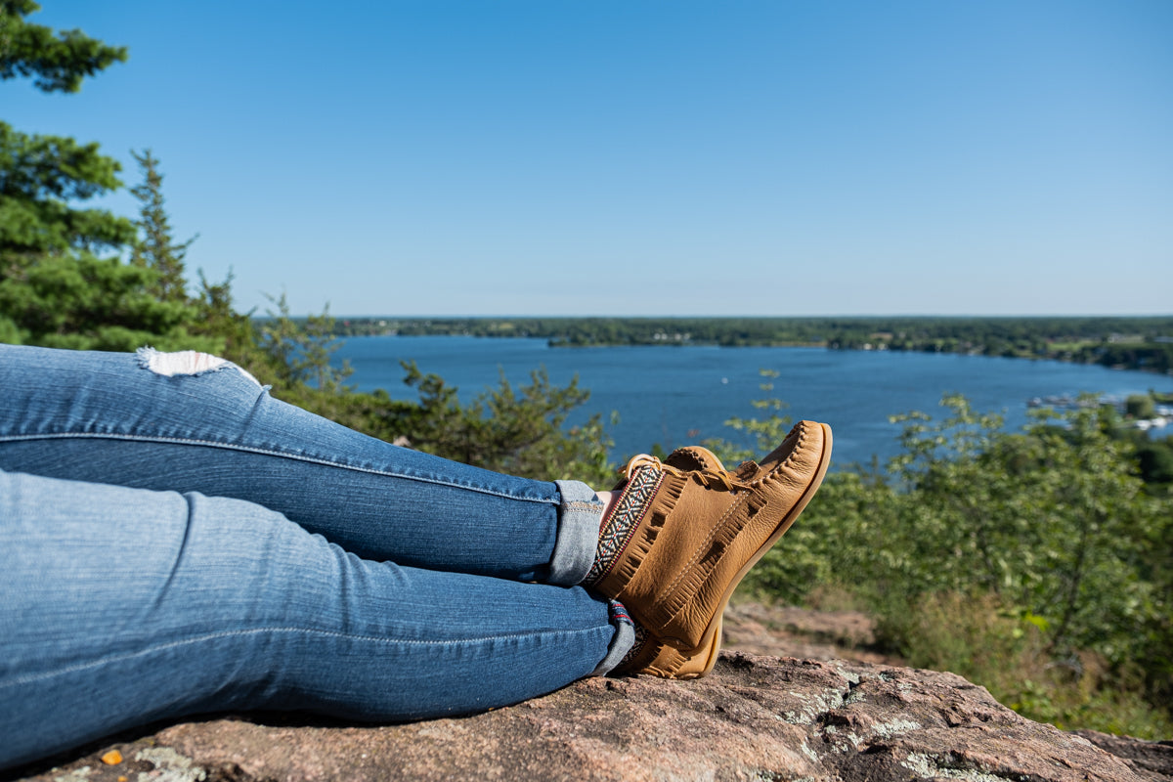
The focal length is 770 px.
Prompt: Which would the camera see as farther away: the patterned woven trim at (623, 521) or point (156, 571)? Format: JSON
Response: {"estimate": "patterned woven trim at (623, 521)"}

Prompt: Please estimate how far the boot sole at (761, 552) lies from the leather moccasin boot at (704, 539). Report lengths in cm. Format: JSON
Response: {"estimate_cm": 5.3}

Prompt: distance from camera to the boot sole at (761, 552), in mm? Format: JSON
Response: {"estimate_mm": 664}

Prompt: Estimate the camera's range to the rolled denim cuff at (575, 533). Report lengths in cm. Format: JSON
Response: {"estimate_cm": 61.4}

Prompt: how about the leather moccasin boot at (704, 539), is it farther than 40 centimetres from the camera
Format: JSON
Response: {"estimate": true}

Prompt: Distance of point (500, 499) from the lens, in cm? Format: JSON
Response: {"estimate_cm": 59.1}

